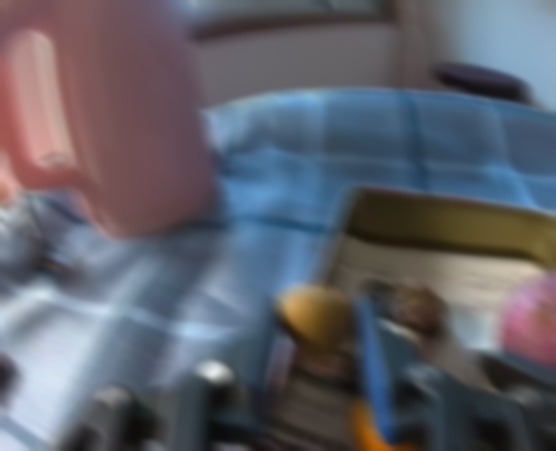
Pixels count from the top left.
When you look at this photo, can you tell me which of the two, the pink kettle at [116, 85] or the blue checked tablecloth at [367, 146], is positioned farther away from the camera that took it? the blue checked tablecloth
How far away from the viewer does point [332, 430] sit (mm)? 131 millimeters
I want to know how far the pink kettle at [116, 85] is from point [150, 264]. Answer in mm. 134 millimeters
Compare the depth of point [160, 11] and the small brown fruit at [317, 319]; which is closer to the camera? the small brown fruit at [317, 319]
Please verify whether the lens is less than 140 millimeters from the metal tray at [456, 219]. no
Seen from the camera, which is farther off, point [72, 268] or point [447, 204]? point [72, 268]
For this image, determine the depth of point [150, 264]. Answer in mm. 239 millimeters
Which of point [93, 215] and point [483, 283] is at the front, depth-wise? point [483, 283]
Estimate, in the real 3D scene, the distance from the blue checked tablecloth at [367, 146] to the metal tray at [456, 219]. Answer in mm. 148 millimeters
